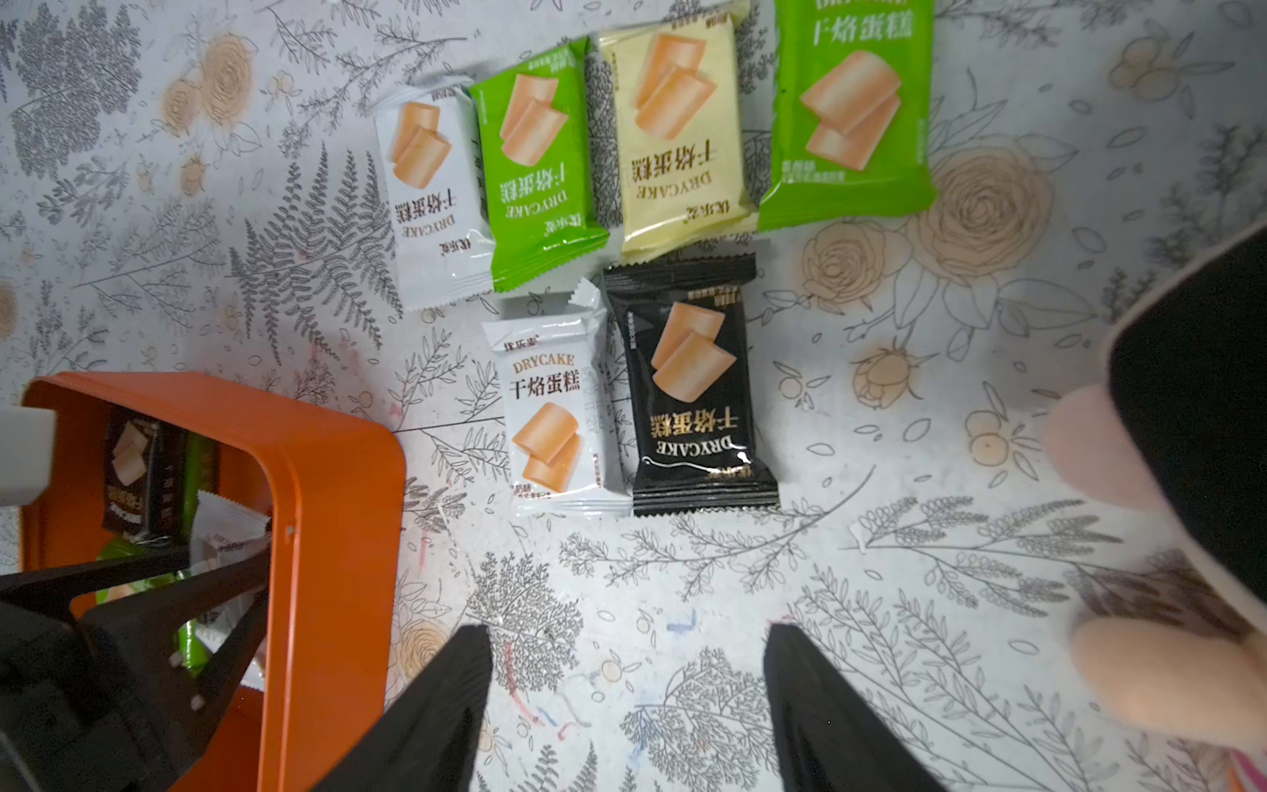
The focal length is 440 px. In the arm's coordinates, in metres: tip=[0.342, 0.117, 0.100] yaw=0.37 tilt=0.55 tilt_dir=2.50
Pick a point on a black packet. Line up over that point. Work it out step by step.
Black packet: pixel (701, 468)
Spot straight below the gripper: (695, 532)
Gap right in the picture ~ 0.005 m
Gap up in the picture ~ 0.026 m
Picture right, in the arm's axes = (cos(yaw), sin(yaw)) = (cos(0.37), sin(0.37)) = (0.932, 0.362)
Picture up, in the arm's axes = (-sin(yaw), cos(yaw)) = (-0.362, 0.932)
Move = gap right * picture right + gap up * picture up = 0.005 * (0.932, 0.362) + 0.026 * (-0.362, 0.932) = (-0.005, 0.026) m
Goal = tip + move = (0.342, 0.117) + (-0.005, 0.026) = (0.337, 0.143) m
Length of the move = sqrt((-0.005)**2 + 0.026**2) = 0.026 m
Already lined up (within 0.02 m)? 0.026 >= 0.02, so no
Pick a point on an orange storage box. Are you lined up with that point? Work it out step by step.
Orange storage box: pixel (314, 463)
Spot straight below the gripper: (695, 532)
Gap right in the picture ~ -0.146 m
Gap up in the picture ~ 0.024 m
Picture right, in the arm's axes = (cos(yaw), sin(yaw)) = (cos(0.37), sin(0.37)) = (0.932, 0.362)
Picture up, in the arm's axes = (-sin(yaw), cos(yaw)) = (-0.362, 0.932)
Move = gap right * picture right + gap up * picture up = -0.146 * (0.932, 0.362) + 0.024 * (-0.362, 0.932) = (-0.145, -0.030) m
Goal = tip + move = (0.342, 0.117) + (-0.145, -0.030) = (0.197, 0.087) m
Length of the move = sqrt((-0.145)**2 + (-0.030)**2) = 0.148 m
Lined up (within 0.02 m)? 0.148 >= 0.02, so no
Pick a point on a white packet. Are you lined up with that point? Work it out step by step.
White packet: pixel (548, 350)
Spot straight below the gripper: (695, 532)
Gap right in the picture ~ -0.055 m
Gap up in the picture ~ 0.066 m
Picture right, in the arm's axes = (cos(yaw), sin(yaw)) = (cos(0.37), sin(0.37)) = (0.932, 0.362)
Picture up, in the arm's axes = (-sin(yaw), cos(yaw)) = (-0.362, 0.932)
Move = gap right * picture right + gap up * picture up = -0.055 * (0.932, 0.362) + 0.066 * (-0.362, 0.932) = (-0.075, 0.042) m
Goal = tip + move = (0.342, 0.117) + (-0.075, 0.042) = (0.267, 0.159) m
Length of the move = sqrt((-0.075)**2 + 0.042**2) = 0.086 m
Lined up (within 0.02 m)? 0.086 >= 0.02, so no
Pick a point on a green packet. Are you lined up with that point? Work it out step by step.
Green packet: pixel (855, 51)
Spot straight below the gripper: (695, 532)
Gap right in the picture ~ 0.052 m
Gap up in the picture ~ 0.148 m
Picture right, in the arm's axes = (cos(yaw), sin(yaw)) = (cos(0.37), sin(0.37)) = (0.932, 0.362)
Picture up, in the arm's axes = (-sin(yaw), cos(yaw)) = (-0.362, 0.932)
Move = gap right * picture right + gap up * picture up = 0.052 * (0.932, 0.362) + 0.148 * (-0.362, 0.932) = (-0.005, 0.157) m
Goal = tip + move = (0.342, 0.117) + (-0.005, 0.157) = (0.337, 0.274) m
Length of the move = sqrt((-0.005)**2 + 0.157**2) = 0.157 m
Lined up (within 0.02 m)? 0.157 >= 0.02, so no
